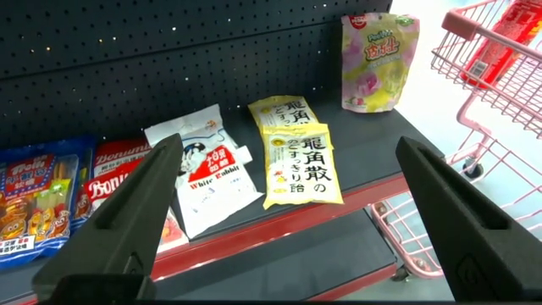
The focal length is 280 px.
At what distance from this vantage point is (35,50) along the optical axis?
0.426m

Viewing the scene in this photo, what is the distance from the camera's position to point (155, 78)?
1.711 feet

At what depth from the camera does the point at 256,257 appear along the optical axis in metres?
0.808

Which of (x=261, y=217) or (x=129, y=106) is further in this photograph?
(x=129, y=106)

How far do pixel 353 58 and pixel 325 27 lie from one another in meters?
0.086

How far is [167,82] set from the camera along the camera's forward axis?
537 millimetres

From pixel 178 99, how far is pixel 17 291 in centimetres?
38.9

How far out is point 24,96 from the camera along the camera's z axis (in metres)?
0.463

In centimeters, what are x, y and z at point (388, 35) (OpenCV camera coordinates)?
(23.9, -25.3, 56.6)

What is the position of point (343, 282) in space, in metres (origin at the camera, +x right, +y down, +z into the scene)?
(0.198, 0.342, 0.769)

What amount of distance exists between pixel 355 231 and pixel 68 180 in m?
0.744

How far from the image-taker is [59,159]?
497 mm

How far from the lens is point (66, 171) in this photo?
0.481 metres

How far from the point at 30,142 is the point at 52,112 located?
0.082 meters

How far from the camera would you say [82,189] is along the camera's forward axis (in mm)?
474

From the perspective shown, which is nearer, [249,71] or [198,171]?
[198,171]

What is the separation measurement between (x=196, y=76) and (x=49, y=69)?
0.238 metres

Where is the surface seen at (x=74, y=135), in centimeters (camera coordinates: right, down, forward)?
(-38.7, -4.5, 53.9)

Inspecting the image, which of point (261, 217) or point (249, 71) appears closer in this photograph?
point (261, 217)

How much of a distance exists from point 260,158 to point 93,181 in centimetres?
28.4

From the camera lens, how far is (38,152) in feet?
1.664
